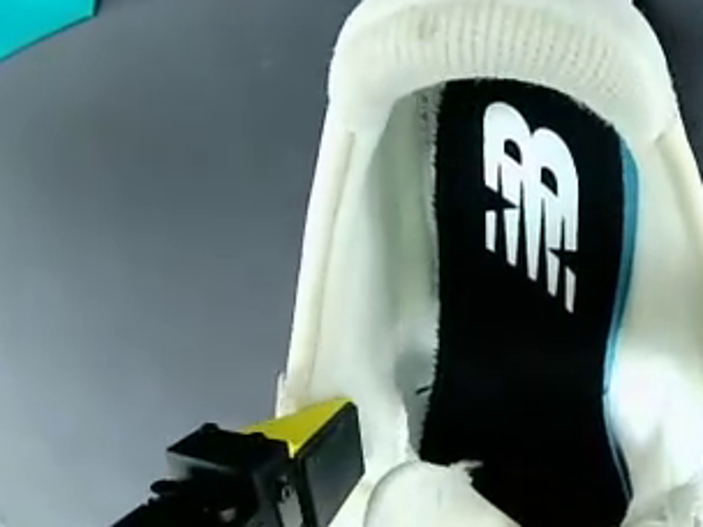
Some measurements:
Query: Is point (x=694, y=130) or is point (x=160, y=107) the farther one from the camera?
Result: point (x=160, y=107)
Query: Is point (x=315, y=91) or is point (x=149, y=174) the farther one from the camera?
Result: point (x=149, y=174)
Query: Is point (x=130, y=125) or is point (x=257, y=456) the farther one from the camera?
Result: point (x=130, y=125)
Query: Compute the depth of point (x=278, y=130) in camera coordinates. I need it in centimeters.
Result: 18.0
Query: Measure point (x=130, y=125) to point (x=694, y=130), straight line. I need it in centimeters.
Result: 23.3
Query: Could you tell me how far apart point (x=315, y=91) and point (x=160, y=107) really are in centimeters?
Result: 7.4
